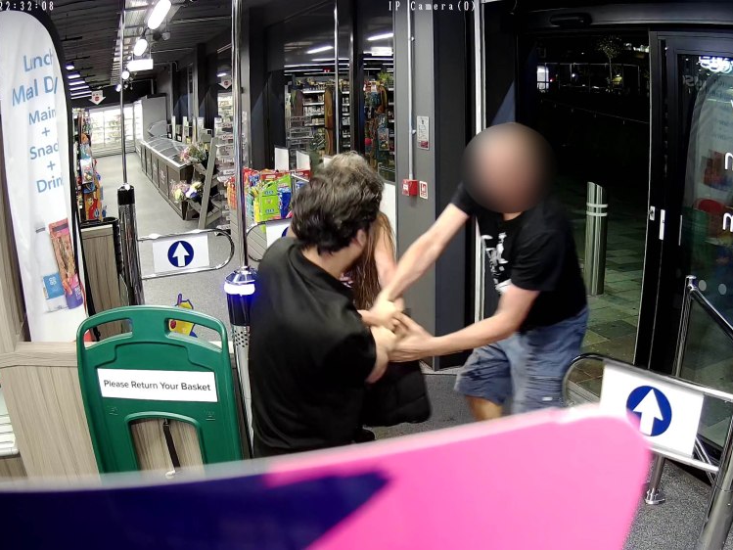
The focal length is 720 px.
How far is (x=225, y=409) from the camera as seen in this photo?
90.2 inches

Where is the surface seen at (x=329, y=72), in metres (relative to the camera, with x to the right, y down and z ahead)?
(-0.38, -2.10, 7.53)

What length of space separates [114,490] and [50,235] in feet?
8.76

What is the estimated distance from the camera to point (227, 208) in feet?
33.6

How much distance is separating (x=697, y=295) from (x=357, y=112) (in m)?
3.96

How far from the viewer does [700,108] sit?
3112 mm

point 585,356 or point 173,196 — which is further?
point 173,196

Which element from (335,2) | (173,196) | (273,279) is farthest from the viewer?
(173,196)

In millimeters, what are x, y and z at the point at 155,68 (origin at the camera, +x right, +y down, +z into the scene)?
(-6112, -5991, 21121)

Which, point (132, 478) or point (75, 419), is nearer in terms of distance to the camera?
point (132, 478)

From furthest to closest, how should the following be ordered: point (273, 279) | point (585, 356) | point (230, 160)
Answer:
point (230, 160) → point (585, 356) → point (273, 279)

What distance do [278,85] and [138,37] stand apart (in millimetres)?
2739

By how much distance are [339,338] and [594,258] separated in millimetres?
4552

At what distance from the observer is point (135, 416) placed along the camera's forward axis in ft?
7.78

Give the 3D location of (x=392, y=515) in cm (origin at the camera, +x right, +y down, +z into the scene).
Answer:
(2, 14, 43)

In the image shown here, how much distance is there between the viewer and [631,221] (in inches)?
327

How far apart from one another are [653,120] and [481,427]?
318 centimetres

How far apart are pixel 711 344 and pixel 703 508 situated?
2.65ft

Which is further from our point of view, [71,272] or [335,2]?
[335,2]

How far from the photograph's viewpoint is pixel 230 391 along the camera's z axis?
7.41 ft

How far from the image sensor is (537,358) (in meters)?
2.46

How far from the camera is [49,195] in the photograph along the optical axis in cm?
282

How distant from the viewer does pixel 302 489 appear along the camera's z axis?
16.0 inches
